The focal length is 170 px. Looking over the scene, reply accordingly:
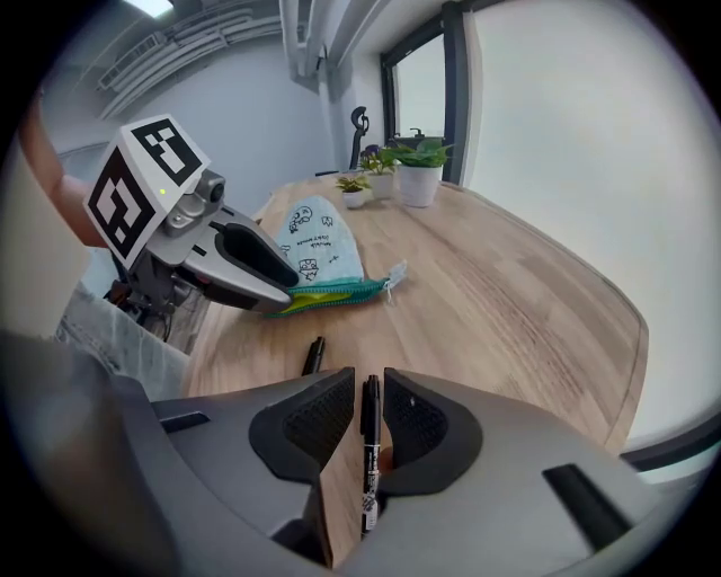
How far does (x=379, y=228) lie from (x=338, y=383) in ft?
0.95

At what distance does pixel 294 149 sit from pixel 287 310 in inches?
105.53

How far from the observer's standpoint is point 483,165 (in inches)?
27.39

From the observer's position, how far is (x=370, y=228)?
0.33m

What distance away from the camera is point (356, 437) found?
0.332 feet

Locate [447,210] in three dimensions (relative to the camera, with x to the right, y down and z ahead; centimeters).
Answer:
(20.0, -18.6, 37.7)

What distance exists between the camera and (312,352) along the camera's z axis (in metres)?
0.14

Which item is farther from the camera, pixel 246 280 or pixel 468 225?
pixel 468 225

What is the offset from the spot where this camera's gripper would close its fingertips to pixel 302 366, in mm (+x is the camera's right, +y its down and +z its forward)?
(-52, 21, 35)

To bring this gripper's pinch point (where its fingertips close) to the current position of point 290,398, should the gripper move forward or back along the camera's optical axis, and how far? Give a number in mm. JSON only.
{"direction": "back", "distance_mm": 46}

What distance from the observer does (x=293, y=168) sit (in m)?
2.02

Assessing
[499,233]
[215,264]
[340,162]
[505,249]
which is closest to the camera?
[215,264]

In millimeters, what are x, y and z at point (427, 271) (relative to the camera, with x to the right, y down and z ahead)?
(81, -19, 220)

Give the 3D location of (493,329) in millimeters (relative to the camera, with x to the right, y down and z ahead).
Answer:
(131, 46, 149)

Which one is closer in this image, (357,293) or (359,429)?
(359,429)

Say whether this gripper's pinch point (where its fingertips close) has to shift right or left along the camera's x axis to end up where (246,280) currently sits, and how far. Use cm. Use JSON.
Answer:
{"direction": "left", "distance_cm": 9.0}

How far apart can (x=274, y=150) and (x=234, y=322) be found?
268.8 cm

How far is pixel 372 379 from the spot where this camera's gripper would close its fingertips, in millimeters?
42

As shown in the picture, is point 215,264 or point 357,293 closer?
point 215,264

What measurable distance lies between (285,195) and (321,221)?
2.007 ft

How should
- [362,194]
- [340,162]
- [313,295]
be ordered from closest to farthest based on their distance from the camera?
[313,295] < [362,194] < [340,162]

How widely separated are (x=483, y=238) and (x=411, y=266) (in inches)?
6.80

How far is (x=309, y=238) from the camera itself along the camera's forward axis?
0.21 meters

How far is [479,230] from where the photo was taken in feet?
0.97

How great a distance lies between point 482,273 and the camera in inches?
8.21

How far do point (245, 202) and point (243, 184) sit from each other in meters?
0.27

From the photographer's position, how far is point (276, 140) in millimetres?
1696
